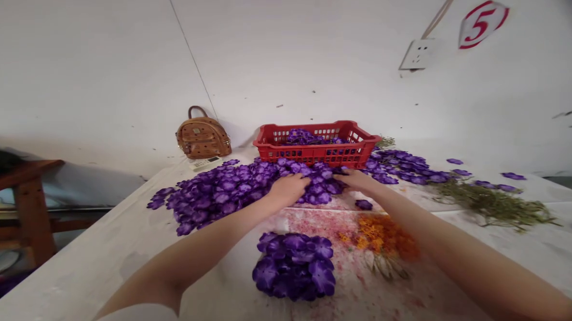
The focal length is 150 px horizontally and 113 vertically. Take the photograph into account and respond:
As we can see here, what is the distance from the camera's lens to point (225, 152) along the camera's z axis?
2.081ft

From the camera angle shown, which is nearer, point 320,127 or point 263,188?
point 263,188

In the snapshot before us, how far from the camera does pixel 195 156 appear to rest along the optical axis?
2.014 feet

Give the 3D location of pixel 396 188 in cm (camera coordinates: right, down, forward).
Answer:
(30.3, 10.3, 43.9)

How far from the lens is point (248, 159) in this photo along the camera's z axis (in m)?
0.63

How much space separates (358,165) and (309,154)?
0.592ft

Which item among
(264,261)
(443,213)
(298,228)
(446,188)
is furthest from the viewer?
(446,188)

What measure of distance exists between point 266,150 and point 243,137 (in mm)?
294

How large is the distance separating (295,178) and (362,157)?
0.858 ft

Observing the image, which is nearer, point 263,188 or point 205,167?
point 263,188

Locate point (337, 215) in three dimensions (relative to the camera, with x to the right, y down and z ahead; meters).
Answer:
(0.120, 0.171, 0.361)

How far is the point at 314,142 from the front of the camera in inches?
21.76

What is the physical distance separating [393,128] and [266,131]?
0.53 meters

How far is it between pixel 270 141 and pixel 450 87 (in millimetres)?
691

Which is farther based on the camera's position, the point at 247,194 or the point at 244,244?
the point at 247,194

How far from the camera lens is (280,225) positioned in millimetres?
335

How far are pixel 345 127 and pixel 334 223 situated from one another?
1.632 feet

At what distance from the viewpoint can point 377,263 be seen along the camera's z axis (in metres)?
0.27

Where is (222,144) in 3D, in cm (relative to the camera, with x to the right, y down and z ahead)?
(-26.7, -9.0, 61.0)

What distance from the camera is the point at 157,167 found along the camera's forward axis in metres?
0.82

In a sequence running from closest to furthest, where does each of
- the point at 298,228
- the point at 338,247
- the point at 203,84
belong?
the point at 338,247 < the point at 298,228 < the point at 203,84

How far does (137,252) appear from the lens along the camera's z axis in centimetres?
27.9

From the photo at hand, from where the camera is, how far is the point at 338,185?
421 millimetres
